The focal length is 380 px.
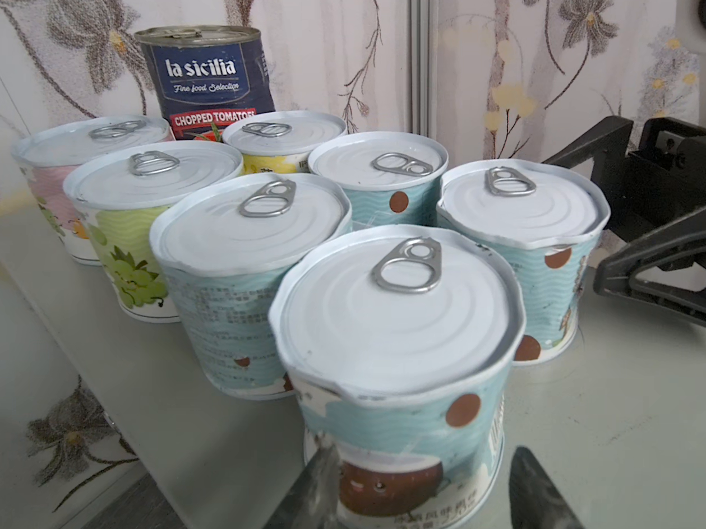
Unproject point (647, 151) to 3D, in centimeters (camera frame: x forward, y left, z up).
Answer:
(18.4, -16.7, 6.0)

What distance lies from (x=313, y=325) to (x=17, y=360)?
1.561ft

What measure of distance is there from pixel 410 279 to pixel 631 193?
17.3 cm

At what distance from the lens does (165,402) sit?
17.1 cm

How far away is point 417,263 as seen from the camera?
0.123 metres

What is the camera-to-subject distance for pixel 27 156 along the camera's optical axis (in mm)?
230

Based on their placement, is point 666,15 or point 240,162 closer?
point 240,162

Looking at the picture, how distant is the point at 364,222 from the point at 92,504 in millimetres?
556

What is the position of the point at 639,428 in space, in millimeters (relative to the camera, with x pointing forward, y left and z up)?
(128, -109, -59)

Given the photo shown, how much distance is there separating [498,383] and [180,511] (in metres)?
0.111

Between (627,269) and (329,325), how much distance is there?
116 mm

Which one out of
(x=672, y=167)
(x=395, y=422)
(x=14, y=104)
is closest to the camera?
(x=395, y=422)

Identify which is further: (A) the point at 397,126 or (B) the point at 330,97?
(A) the point at 397,126

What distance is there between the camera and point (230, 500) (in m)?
0.136

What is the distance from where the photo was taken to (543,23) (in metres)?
0.561

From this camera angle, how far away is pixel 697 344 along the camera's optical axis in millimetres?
151

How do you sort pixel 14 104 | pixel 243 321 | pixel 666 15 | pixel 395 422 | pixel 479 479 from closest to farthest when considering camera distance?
pixel 395 422, pixel 479 479, pixel 243 321, pixel 14 104, pixel 666 15

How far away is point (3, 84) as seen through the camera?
0.376 m

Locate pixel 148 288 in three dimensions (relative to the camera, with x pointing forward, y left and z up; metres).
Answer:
(0.199, 0.094, -0.010)

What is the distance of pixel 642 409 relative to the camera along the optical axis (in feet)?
0.438

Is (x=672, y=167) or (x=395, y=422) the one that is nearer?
(x=395, y=422)

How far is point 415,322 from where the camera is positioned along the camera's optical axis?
0.333ft

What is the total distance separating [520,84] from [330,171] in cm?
60.5
